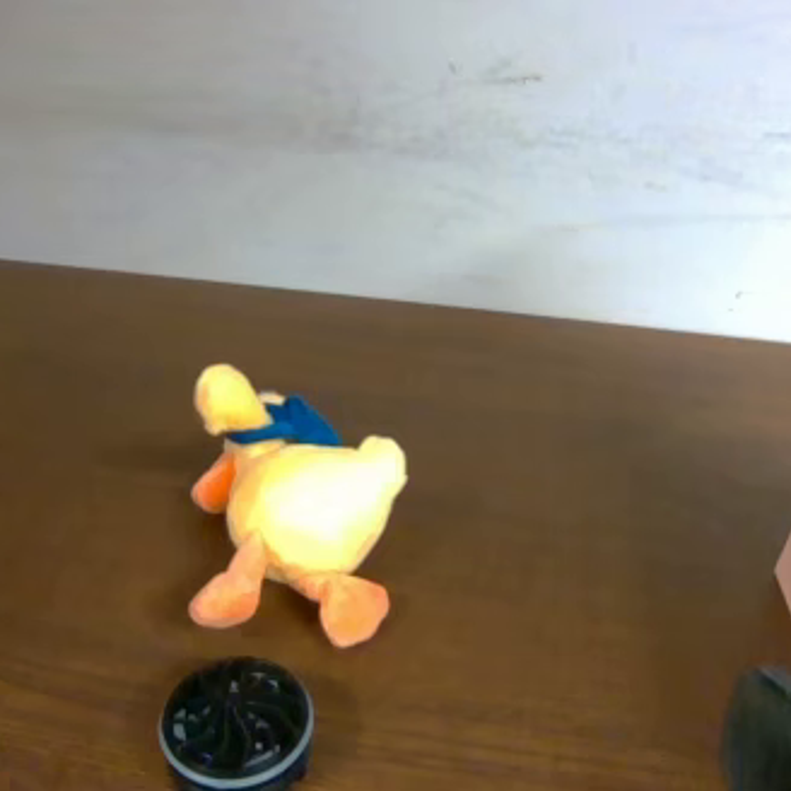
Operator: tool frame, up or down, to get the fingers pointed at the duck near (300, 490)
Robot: down
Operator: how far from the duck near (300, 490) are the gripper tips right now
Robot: 22.9 cm
